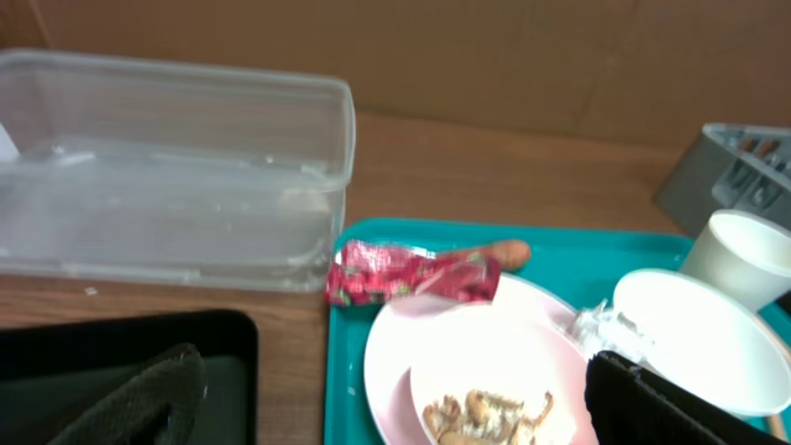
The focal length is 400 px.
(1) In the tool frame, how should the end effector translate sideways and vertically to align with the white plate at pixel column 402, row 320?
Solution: 5mm right, 126mm down
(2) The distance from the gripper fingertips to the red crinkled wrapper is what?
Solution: around 210mm
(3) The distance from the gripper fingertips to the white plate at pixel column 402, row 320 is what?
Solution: around 211mm
